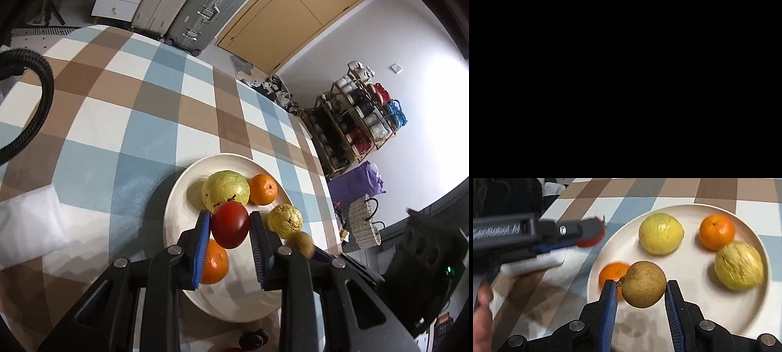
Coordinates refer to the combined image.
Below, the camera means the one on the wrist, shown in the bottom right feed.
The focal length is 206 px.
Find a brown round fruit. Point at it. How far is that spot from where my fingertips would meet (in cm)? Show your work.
Where the fingertips would meet: at (642, 293), depth: about 12.9 cm
Brown round fruit: at (643, 284), depth: about 12.2 cm
Ahead = object depth - fingertip depth = 12.2 - 12.9 = -0.7 cm
Right of the fingertips: about 0.1 cm
Down from the fingertips: about -0.8 cm
Straight-line distance = sqrt(ahead^2 + right^2 + down^2) = sqrt((-0.7)^2 + 0.1^2 + (-0.8)^2) = 1.1 cm
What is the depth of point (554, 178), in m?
0.85
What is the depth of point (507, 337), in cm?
24.1
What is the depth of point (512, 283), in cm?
31.9
